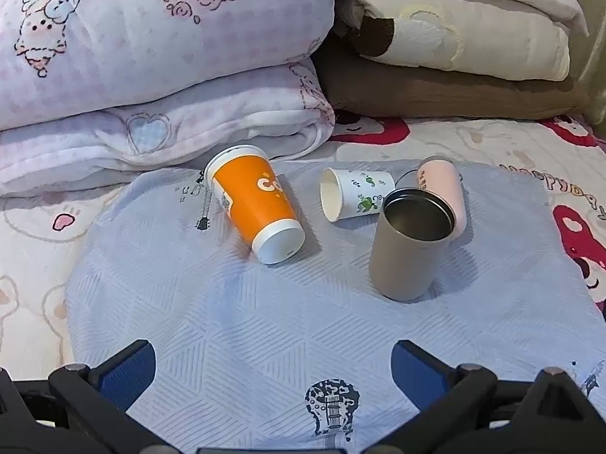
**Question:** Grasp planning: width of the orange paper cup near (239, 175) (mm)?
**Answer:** 68 millimetres

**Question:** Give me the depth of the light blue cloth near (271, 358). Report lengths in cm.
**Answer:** 36.9 centimetres

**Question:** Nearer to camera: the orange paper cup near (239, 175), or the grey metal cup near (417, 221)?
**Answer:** the grey metal cup

